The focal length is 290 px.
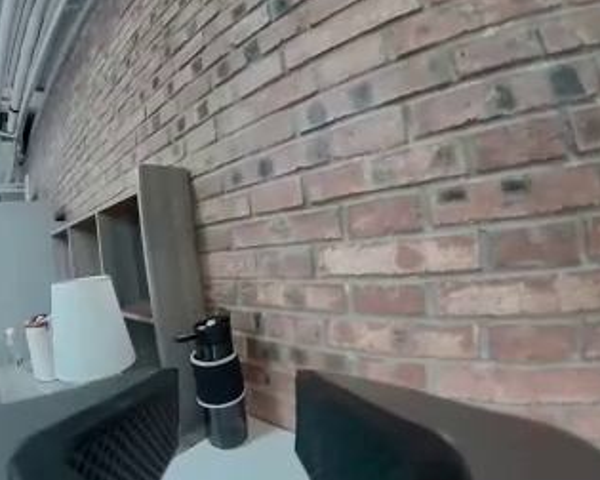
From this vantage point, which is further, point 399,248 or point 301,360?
point 301,360

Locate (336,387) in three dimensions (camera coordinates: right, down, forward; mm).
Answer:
(13, 47, 89)

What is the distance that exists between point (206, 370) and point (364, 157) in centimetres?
43.5

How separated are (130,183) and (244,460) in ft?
2.70

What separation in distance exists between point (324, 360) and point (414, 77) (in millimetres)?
451

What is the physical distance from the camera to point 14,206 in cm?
103.1

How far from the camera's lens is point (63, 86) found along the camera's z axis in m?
1.28

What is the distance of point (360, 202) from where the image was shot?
16.65 inches

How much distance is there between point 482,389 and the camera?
0.35 m

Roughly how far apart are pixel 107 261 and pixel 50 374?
20.93 inches

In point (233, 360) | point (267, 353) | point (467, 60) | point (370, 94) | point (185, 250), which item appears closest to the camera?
point (467, 60)

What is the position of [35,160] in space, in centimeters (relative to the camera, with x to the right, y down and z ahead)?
(-250.3, -78.2, 197.3)

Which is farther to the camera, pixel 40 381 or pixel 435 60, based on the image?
pixel 40 381

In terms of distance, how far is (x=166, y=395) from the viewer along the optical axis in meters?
0.09

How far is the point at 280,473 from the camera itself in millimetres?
415

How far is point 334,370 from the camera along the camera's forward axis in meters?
0.47

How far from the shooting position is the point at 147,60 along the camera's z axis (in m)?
0.70

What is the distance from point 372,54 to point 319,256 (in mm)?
317

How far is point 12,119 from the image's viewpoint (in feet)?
5.33

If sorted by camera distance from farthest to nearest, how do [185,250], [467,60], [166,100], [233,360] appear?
1. [166,100]
2. [185,250]
3. [233,360]
4. [467,60]

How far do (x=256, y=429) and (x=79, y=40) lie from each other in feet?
6.50

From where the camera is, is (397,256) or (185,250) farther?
(185,250)

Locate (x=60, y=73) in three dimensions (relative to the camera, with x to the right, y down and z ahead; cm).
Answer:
(-158.4, -117.7, 135.8)
